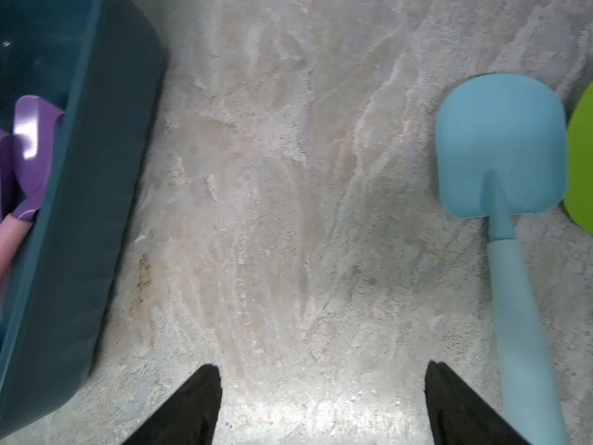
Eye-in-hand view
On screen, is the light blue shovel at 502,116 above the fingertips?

Yes.

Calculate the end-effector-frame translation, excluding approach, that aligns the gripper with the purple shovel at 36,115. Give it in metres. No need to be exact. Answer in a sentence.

The planar move that aligns the end effector with the purple shovel at 36,115 is 0.24 m to the left and 0.07 m up.

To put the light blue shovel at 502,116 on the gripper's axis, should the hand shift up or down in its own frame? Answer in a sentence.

In the gripper's frame, pointing straight at the light blue shovel at 502,116 requires the gripper to move up.

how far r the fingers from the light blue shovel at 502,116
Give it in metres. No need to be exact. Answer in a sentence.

The distance separating the light blue shovel at 502,116 from the fingertips is 0.19 m.

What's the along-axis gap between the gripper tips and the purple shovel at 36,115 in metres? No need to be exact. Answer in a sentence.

The approach depth from the fingertips to the purple shovel at 36,115 is about 0.18 m.

